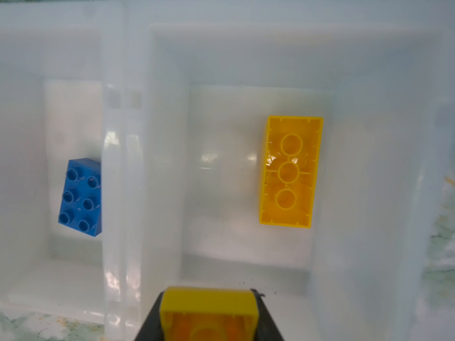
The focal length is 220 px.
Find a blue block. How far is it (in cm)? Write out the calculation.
Location: (80, 210)
Edges: (79, 159), (79, 231)
Apparent size = 231 - 159 = 72 px
True size ≈ 5.1 cm
Depth = focal length * true size / apparent size = 220 * 5.1 / 72 = 15.6 cm
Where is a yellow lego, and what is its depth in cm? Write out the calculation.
Location: (292, 133)
Edges: (262, 167), (316, 173)
Apparent size = sqrt((316 - 262)^2 + (173 - 167)^2) = 54 px
True size ≈ 3.2 cm
Depth = focal length * true size / apparent size = 220 * 3.2 / 54 = 13.0 cm
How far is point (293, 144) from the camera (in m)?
0.134
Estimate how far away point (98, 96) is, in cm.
17.0
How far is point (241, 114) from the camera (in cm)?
15.6
